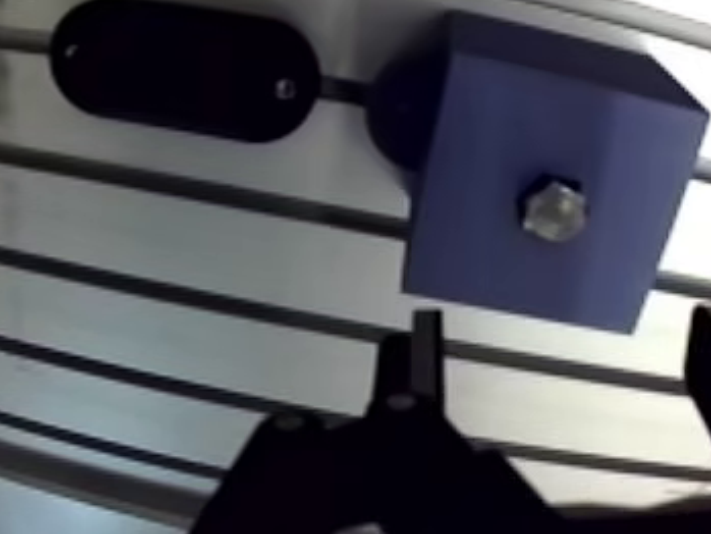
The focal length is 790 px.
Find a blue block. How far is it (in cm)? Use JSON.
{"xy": [591, 119], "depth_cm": 20.8}
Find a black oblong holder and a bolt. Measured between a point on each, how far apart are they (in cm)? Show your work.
Black oblong holder: at (184, 64), depth ≈ 25.9 cm
Bolt: at (551, 210), depth ≈ 21.7 cm
Offset in the image plane ≈ 13.2 cm
Depth offset = 25.9 - 21.7 = 4.2 cm
Distance = sqrt(offset in the image plane^2 + depth offset^2) = sqrt(13.2^2 + 4.2^2) = 13.9 cm
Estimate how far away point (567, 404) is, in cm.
34.0
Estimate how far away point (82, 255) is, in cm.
31.2
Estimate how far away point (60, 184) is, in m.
0.297
